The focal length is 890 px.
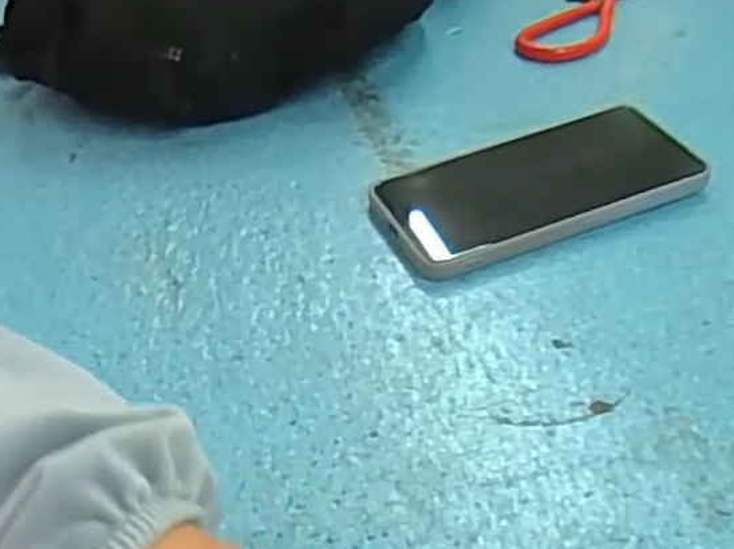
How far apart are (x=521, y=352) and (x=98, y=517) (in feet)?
0.725

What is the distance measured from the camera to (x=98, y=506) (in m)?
0.215

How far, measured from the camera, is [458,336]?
39.7cm

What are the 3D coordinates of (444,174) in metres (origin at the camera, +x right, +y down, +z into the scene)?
(0.040, -0.052, 0.471)

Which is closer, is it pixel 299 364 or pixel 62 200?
pixel 299 364

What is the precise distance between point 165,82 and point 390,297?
0.674ft

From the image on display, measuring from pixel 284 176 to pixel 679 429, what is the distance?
9.83 inches

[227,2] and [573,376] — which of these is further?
[227,2]

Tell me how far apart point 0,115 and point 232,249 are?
0.217m

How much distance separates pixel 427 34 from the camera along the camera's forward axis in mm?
608

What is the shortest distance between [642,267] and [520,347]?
0.268 feet

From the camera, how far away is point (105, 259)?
0.450 m

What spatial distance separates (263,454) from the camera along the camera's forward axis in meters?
0.354

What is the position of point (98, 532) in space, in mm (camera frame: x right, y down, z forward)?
(-67, 64, 215)

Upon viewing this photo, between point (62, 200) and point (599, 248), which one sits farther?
point (62, 200)

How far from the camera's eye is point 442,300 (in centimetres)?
41.7

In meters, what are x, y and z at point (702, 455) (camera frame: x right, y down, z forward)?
(0.130, 0.071, 0.345)

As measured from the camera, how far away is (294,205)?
0.477 meters

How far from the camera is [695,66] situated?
56.8 cm

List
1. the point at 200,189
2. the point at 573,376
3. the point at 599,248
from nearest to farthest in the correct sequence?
the point at 573,376
the point at 599,248
the point at 200,189

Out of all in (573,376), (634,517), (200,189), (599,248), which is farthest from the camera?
(200,189)

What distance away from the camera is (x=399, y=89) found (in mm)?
563
